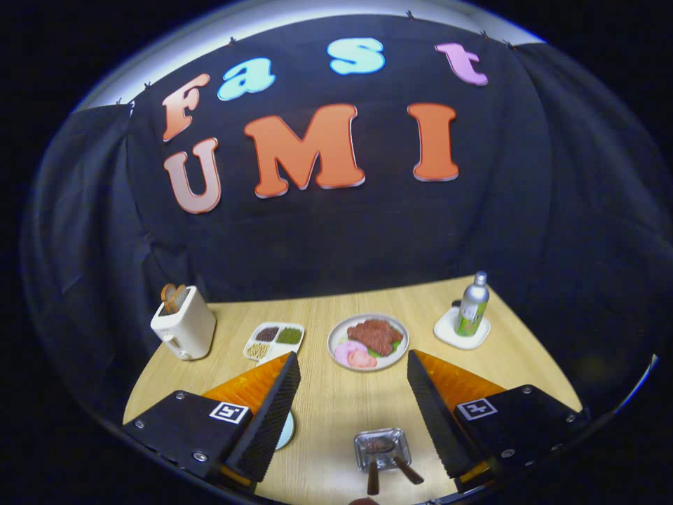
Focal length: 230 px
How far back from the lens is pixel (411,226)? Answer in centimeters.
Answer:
72.2 cm
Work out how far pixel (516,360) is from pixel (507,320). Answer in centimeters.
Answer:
17.5 cm
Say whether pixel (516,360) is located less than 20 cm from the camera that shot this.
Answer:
No
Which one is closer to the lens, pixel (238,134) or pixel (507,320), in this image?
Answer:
Pixel (507,320)
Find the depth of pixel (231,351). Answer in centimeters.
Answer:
56.7 cm
